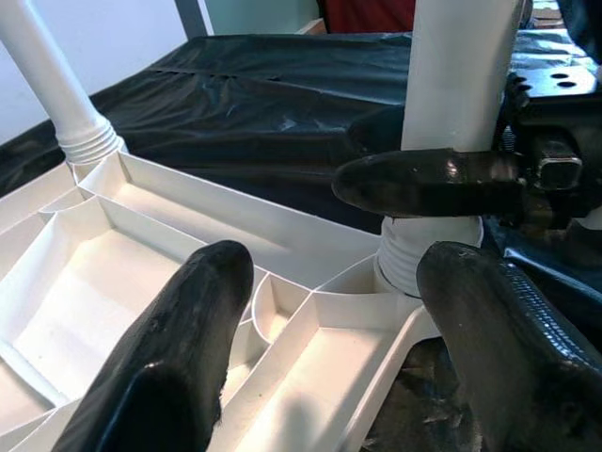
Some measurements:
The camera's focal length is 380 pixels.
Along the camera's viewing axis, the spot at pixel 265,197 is 30.4 centimeters out.
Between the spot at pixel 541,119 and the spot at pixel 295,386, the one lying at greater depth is the spot at pixel 295,386.
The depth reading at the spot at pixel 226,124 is 39.7 centimeters.
